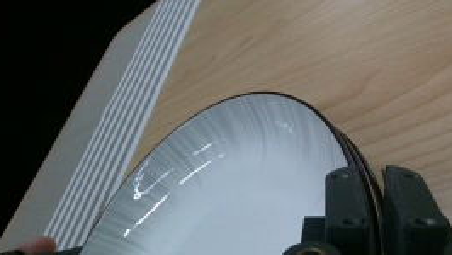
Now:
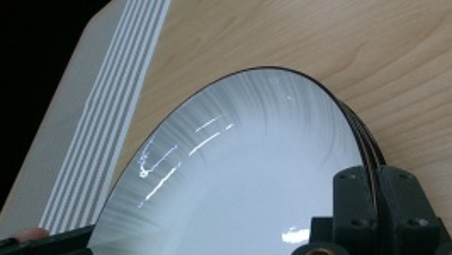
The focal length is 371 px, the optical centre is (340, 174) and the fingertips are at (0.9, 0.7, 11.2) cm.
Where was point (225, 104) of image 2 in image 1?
[224, 128]
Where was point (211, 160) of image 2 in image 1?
[207, 186]
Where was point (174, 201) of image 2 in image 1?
[167, 227]
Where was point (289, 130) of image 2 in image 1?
[287, 159]
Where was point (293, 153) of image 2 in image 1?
[289, 187]
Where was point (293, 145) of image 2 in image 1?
[290, 178]
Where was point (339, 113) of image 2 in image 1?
[336, 145]
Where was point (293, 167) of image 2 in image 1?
[288, 202]
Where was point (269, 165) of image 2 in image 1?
[264, 198]
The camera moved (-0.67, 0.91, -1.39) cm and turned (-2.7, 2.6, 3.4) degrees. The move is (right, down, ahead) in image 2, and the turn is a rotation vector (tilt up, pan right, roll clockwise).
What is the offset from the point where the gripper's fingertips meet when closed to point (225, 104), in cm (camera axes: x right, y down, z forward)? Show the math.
Same point in image 1: (224, 128)
Lens distortion: small
Corrected for the turn = (224, 128) rotated by (2.7, -2.6, -3.4) degrees = (201, 117)
Parallax in x = 201 − 225 = -24 px
Pixels from centre = 201 − 340 = -139 px
Depth = (focal length × move right − pixels from centre × move ahead) / parallax = (371 × (-0.67) − (-139) × (-1.39)) / (-24) = (-248.57 − 193.21) / (-24) = -441.78 / (-24) = 18.4 cm
Right of the camera = (x − centre x) × depth / focal length = (225 − 340) × 18.4 / 371 = -5.7 cm
Down from the camera = (y − centre y) × depth / focal length = (104 − 174) × 18.4 / 371 = -3.5 cm
From the fingertips = (right, down, depth) − fingertips = (-5.7, -3.5, 18.4) − (0.9, 0.7, 11.2) = (-6.6, -4.2, 7.2) cm
If I closed now, would that point be between the fingertips? no
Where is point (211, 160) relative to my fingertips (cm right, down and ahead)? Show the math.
Same point in image 1: (207, 186)
Lens distortion: small
Corrected for the turn = (207, 186) rotated by (2.7, -2.6, -3.4) degrees = (188, 177)
Parallax in x = 188 − 211 = -23 px
Pixels from centre = 188 − 340 = -152 px
Depth = (focal length × move right − pixels from centre × move ahead) / parallax = (371 × (-0.67) − (-152) × (-1.39)) / (-23) = (-248.57 − 211.28) / (-23) = -459.85 / (-23) = 20.0 cm
Right of the camera = (x − centre x) × depth / focal length = (211 − 340) × 20.0 / 371 = -7.0 cm
Down from the camera = (y − centre y) × depth / focal length = (160 − 174) × 20.0 / 371 = -0.8 cm
From the fingertips = (right, down, depth) − fingertips = (-7.0, -0.8, 20.0) − (0.9, 0.7, 11.2) = (-7.9, -1.5, 8.8) cm
If I closed now, would that point be between the fingertips? no
